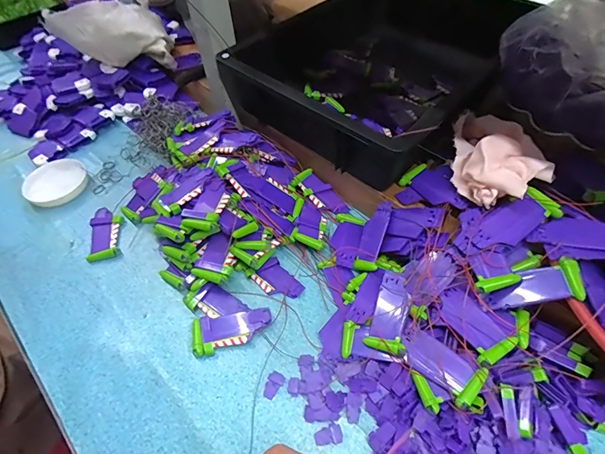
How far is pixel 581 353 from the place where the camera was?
34.7 cm

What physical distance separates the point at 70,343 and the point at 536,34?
2.185 feet

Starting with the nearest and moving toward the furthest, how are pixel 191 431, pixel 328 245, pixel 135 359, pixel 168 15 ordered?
pixel 191 431 → pixel 135 359 → pixel 328 245 → pixel 168 15

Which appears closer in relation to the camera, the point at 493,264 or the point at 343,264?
the point at 493,264

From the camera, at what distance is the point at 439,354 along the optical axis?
358mm

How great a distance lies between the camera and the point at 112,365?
400 millimetres

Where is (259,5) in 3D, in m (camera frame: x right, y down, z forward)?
(-0.079, -0.409, 0.668)

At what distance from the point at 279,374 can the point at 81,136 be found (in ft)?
1.813

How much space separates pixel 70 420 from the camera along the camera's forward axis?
36.9 cm

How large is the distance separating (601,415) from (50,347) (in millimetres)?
576

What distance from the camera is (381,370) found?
0.374 m

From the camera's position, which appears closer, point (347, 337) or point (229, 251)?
point (347, 337)

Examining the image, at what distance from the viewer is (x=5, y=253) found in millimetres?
500

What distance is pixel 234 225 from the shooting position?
17.35 inches

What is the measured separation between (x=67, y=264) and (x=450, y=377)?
1.597 ft

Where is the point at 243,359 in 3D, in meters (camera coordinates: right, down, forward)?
(-0.065, 0.147, 0.399)

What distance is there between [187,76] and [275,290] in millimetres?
428

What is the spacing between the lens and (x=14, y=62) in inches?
33.96

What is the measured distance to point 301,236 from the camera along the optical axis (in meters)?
0.461

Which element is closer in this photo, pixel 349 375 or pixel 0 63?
pixel 349 375

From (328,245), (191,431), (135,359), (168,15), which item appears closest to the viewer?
(191,431)

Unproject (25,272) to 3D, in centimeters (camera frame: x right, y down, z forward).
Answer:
(-37.0, 6.1, 48.2)

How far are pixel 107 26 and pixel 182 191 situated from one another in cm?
38.5
